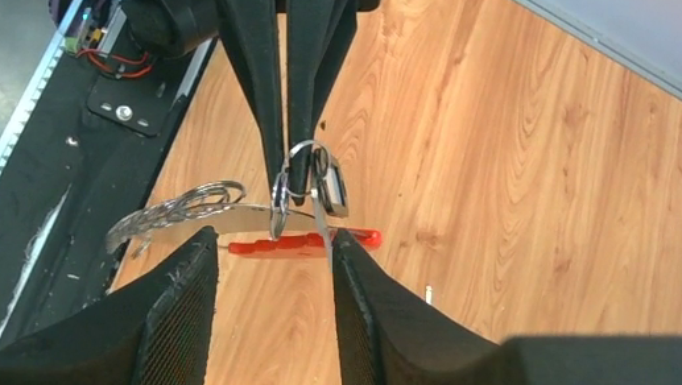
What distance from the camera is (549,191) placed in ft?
2.261

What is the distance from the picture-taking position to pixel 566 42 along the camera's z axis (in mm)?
730

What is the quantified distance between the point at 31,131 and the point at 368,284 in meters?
0.458

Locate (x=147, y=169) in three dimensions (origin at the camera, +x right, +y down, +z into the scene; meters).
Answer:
(-0.177, -0.021, 0.505)

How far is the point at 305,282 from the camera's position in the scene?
0.555 metres

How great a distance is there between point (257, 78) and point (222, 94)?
397mm

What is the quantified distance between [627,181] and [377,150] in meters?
0.351

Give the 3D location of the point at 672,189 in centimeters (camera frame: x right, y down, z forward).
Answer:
(43.0, -0.5, 77.2)

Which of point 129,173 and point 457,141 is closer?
point 129,173

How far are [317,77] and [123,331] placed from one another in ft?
0.420

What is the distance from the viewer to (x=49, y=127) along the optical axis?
47.1cm

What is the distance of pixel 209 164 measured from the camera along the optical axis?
529mm

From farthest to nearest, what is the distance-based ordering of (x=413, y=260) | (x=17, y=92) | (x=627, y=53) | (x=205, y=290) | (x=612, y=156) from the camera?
(x=627, y=53) > (x=612, y=156) > (x=413, y=260) > (x=17, y=92) > (x=205, y=290)

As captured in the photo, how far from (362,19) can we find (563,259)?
0.363m

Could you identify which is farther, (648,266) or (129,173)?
(648,266)

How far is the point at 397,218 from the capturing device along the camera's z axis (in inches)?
23.77

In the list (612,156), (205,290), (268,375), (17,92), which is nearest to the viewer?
(205,290)

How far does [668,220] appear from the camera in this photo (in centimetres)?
76.2

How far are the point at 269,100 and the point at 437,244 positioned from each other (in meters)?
0.480

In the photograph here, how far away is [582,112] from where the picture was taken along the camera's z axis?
2.382 feet

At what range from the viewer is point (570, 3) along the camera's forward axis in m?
0.760

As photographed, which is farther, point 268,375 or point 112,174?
point 268,375

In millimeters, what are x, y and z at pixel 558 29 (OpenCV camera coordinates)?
(273, -206, 727)
